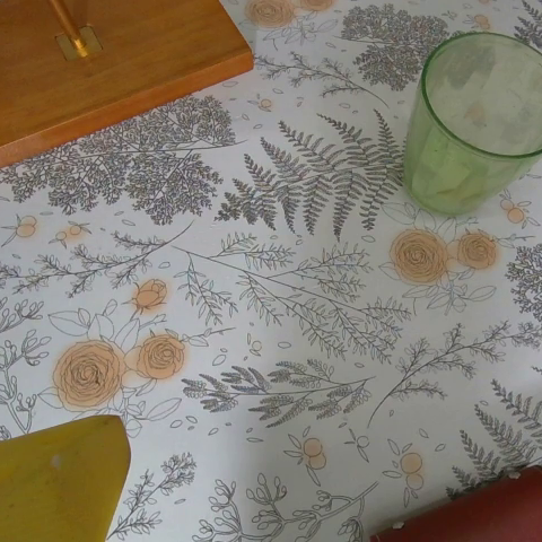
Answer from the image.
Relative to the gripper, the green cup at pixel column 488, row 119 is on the right.
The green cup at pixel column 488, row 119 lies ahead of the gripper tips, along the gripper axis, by 223 mm.
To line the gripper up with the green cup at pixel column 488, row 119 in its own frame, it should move 95 mm right and 38 mm up.
